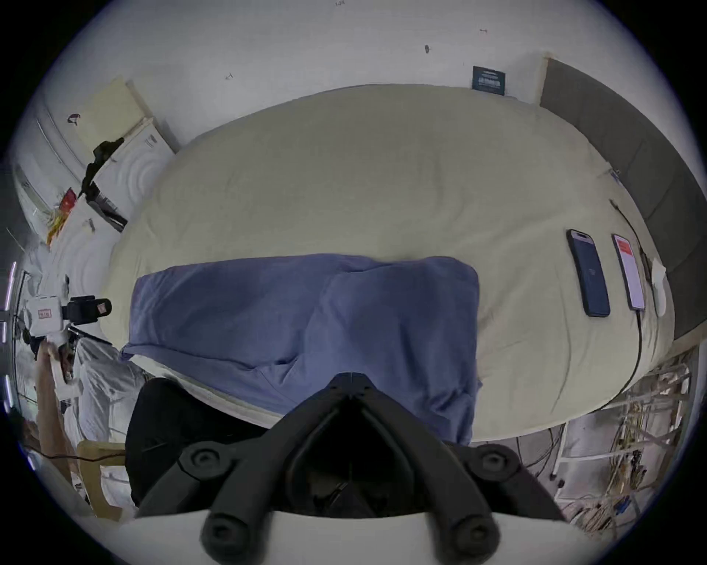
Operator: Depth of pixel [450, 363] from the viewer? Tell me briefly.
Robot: Measured from the camera, pixel [450, 363] is 15.7 centimetres away.
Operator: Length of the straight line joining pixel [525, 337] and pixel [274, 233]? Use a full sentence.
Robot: In the real scene, pixel [525, 337] and pixel [274, 233] are separated by 38.0 centimetres, point to point.
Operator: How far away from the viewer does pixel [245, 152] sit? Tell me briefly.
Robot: The scene depth at pixel [245, 152] is 48.5 centimetres.
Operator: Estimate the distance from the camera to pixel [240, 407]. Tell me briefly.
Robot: Pixel [240, 407] is at a depth of 24.6 centimetres.
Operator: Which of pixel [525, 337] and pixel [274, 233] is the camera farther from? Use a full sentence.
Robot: In terms of distance to the camera, between pixel [525, 337] and pixel [274, 233] the larger belongs to pixel [274, 233].
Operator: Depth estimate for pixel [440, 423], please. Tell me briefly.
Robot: The camera is separated from pixel [440, 423] by 12.8 centimetres.
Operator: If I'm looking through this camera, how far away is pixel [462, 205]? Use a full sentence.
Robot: The distance between the camera and pixel [462, 205] comes out to 27.5 centimetres.
